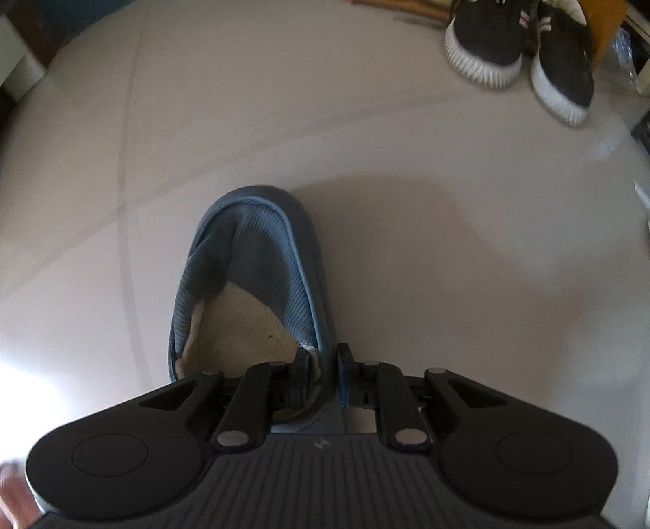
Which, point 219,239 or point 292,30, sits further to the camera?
point 292,30

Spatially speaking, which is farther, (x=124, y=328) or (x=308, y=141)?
(x=308, y=141)

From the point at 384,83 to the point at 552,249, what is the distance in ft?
0.740

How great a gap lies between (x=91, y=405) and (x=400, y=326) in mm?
246

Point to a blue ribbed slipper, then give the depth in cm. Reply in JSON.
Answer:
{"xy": [260, 277], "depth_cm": 16.6}

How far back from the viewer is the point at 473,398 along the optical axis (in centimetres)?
7.9

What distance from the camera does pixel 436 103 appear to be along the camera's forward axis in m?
0.247

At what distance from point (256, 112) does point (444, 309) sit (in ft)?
0.797

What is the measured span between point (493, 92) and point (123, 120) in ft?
1.484

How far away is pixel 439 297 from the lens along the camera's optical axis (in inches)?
7.26

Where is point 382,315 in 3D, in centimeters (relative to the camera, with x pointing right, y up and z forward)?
(3.6, -2.2, 18.4)

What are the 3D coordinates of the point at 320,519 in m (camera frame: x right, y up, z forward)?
(-0.001, -0.039, 0.038)

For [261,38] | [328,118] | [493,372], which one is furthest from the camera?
[261,38]

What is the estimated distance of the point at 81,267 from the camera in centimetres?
21.9

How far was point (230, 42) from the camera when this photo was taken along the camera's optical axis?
32.4 cm

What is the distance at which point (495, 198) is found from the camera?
0.206 meters

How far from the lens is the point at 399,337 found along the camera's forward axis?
0.178m

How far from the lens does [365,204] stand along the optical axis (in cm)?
21.1
